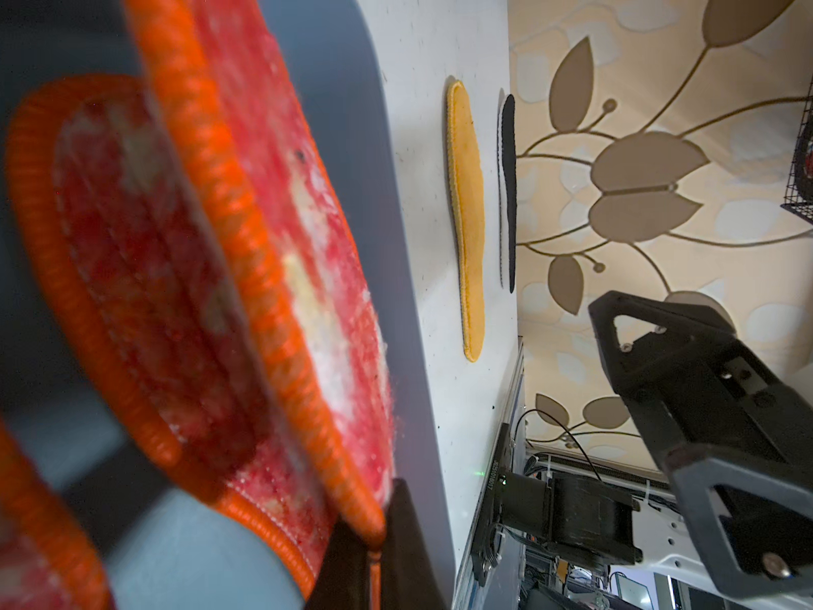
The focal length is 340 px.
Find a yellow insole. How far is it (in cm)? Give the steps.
Pixel: (461, 136)
Opposite edges: (457, 81), (480, 353)
Span in pixels = √((480 - 457)² + (353 - 81)²) = 273 px
Actual span ≈ 23.6 cm
Distance = focal length × actual span / span in pixels = 340 × 23.6 / 273 = 29.4 cm
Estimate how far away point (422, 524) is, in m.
0.164
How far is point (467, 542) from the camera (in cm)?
37.0
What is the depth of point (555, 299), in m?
0.632
